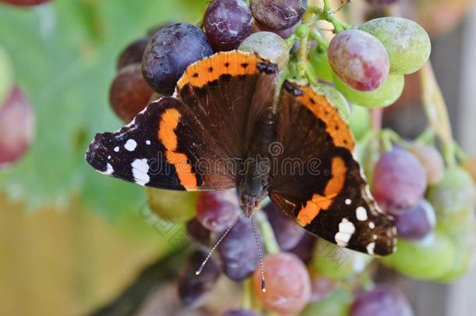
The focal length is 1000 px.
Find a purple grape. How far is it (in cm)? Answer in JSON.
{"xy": [173, 55], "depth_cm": 17.9}
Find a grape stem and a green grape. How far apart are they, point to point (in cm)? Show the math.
Grape stem: pixel (437, 112), depth ≈ 22.8 cm
Green grape: pixel (423, 257), depth ≈ 22.3 cm
Offset in the image plane ≈ 3.3 cm
Depth offset = 22.8 - 22.3 = 0.5 cm
Straight-line distance = sqrt(offset in the image plane^2 + depth offset^2) = sqrt(3.3^2 + 0.5^2) = 3.3 cm
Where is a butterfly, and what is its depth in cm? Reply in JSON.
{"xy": [252, 149], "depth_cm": 20.6}
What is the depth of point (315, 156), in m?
0.19
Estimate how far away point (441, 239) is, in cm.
22.7
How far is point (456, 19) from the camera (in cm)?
29.2
